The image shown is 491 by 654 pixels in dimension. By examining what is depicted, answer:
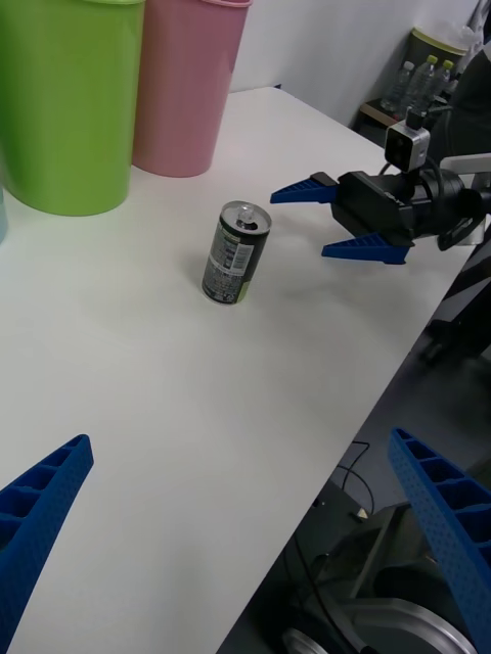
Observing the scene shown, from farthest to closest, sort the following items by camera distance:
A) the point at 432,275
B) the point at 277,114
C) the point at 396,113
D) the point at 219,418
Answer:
the point at 396,113, the point at 277,114, the point at 432,275, the point at 219,418

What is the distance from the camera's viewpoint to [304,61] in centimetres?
100.2

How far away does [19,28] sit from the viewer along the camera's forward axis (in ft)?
1.104

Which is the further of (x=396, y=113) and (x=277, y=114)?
(x=396, y=113)

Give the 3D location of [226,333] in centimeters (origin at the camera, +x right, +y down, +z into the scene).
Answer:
(-1.8, 0.5, 42.8)

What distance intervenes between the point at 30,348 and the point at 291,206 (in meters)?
0.433

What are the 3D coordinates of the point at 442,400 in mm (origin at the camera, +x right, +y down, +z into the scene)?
(756, 270, 1523)

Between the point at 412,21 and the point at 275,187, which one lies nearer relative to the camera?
the point at 275,187

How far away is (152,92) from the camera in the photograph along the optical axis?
19.82 inches

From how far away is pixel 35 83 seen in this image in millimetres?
367

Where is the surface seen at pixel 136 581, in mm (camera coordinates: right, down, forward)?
(-73, 171, 270)

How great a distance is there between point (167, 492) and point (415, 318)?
39.0cm

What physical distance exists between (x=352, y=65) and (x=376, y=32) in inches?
4.58

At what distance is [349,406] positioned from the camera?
1.342 ft

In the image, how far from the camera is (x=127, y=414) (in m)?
0.342

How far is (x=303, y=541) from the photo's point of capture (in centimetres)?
84.5

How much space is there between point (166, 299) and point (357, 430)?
0.239 metres

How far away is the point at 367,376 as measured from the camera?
1.450 ft

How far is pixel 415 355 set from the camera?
1.649m

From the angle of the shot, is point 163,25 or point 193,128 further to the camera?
point 193,128

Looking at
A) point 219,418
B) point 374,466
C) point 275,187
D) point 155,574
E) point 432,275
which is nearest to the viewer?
point 155,574

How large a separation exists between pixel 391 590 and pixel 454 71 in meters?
1.599

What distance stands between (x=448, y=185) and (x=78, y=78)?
16.19 inches
